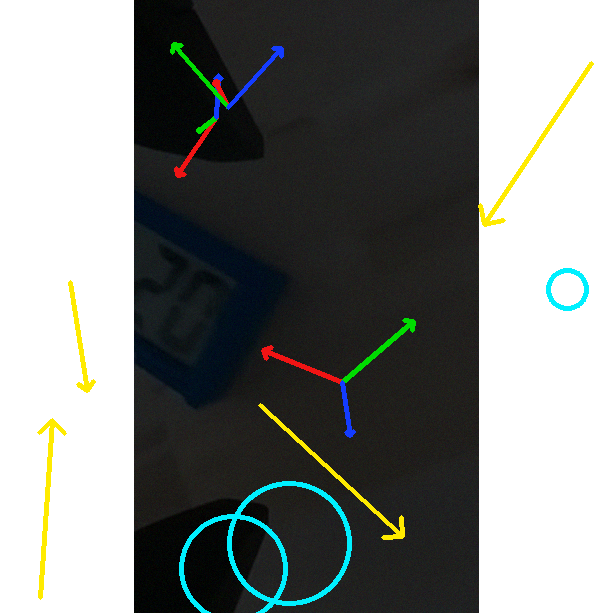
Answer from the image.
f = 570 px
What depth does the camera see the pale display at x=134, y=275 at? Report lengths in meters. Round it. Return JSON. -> {"estimate_m": 0.13}
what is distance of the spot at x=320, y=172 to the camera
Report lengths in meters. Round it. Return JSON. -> {"estimate_m": 0.14}
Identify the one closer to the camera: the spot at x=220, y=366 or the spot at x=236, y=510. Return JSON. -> {"estimate": "spot at x=236, y=510"}
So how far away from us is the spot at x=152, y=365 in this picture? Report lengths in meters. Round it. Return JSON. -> {"estimate_m": 0.13}
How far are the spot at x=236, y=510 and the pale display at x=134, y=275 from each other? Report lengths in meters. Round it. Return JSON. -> {"estimate_m": 0.06}
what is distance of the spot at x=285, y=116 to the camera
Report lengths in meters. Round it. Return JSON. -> {"estimate_m": 0.14}
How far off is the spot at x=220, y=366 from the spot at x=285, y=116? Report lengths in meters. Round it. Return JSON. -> {"estimate_m": 0.06}
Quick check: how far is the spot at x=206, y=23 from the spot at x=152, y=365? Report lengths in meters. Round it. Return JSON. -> {"estimate_m": 0.09}
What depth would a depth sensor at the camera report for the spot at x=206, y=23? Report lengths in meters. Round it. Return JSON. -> {"estimate_m": 0.15}
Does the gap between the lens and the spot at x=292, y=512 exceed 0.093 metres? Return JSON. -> {"estimate": true}
